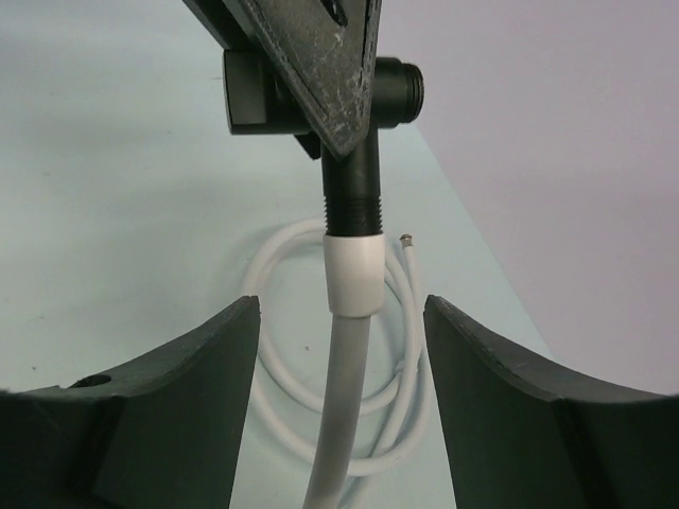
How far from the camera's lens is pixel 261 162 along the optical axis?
47.5cm

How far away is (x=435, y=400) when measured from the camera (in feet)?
1.539

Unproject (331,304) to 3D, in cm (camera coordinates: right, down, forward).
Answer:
(-0.5, 1.7, 14.9)

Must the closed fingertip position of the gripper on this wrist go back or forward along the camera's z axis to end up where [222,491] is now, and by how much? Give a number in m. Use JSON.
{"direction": "back", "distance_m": 0.044}

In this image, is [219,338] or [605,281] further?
[605,281]

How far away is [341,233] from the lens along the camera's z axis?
141mm

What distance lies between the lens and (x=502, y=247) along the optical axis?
2.356ft

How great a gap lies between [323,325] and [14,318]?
0.250 metres

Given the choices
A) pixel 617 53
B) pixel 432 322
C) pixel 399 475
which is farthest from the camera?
pixel 617 53

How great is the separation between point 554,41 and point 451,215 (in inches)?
11.40

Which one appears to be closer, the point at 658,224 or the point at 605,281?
the point at 658,224

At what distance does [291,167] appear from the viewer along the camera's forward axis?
0.502 m

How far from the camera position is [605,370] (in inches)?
25.81

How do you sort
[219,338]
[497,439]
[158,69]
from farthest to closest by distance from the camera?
1. [158,69]
2. [219,338]
3. [497,439]

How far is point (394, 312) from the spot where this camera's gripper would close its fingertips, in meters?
0.356

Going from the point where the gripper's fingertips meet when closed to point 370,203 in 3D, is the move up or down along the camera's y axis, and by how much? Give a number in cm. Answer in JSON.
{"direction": "up", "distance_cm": 3.5}

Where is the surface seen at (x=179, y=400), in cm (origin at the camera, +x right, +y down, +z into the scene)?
(-3.2, 2.8, 8.0)

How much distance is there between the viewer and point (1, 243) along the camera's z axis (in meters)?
0.286

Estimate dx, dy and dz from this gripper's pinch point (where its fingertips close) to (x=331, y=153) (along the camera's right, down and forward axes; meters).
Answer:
(-0.003, -0.051, -0.015)

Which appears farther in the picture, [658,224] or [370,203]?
[658,224]

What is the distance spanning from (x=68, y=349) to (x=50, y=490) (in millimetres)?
280

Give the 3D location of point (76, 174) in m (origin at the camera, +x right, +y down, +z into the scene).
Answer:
(-0.221, -0.069, 0.339)

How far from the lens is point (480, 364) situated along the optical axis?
8.9 centimetres

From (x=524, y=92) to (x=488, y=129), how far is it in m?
0.077

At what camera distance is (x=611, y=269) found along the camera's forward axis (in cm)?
61.5

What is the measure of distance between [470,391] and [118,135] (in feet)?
1.300

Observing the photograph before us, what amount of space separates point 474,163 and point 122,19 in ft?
1.794
